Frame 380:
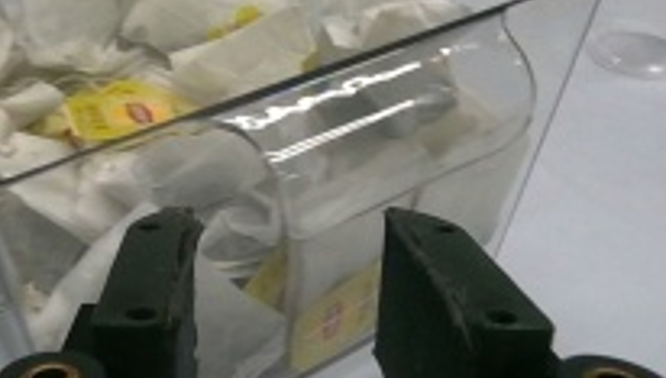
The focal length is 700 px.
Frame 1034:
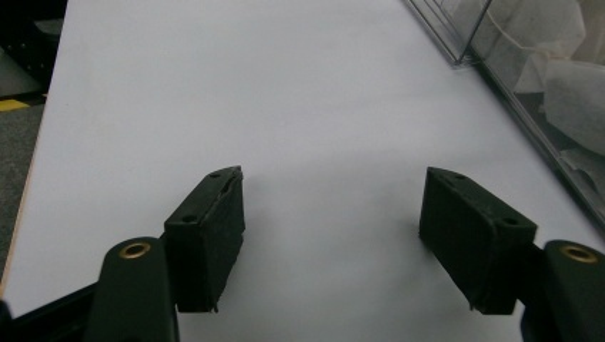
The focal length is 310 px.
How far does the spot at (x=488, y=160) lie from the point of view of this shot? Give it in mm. 122 millimetres
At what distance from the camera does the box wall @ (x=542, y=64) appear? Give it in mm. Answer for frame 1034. 110 millimetres
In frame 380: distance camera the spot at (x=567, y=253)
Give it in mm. 251 millimetres
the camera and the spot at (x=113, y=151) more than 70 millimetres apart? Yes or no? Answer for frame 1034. Yes
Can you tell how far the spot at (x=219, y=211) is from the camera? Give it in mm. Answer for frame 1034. 74 millimetres
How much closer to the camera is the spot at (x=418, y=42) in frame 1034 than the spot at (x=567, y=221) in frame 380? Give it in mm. 107 millimetres
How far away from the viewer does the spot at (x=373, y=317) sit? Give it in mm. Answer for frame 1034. 94 millimetres
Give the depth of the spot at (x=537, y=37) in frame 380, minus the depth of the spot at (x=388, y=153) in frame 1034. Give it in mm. 42 millimetres
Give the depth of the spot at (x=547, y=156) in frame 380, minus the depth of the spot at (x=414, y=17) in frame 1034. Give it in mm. 126 millimetres
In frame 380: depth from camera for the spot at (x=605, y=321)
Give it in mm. 229 millimetres
